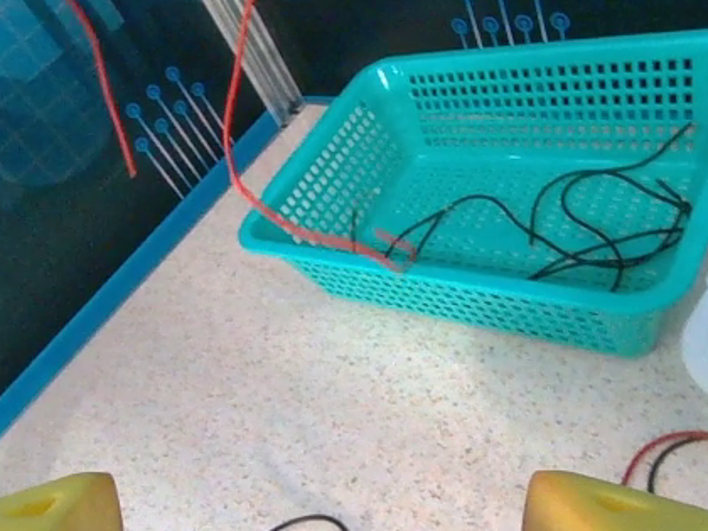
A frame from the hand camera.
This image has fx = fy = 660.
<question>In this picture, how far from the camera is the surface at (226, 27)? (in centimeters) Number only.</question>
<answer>85.7</answer>
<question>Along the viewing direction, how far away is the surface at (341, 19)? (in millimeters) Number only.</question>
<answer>783</answer>
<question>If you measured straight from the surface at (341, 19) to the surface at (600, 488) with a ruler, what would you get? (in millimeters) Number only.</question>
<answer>769</answer>
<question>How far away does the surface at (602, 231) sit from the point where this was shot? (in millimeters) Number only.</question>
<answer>539</answer>
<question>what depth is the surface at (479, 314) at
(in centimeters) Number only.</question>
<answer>48.9</answer>
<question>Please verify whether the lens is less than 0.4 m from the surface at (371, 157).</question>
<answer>no</answer>
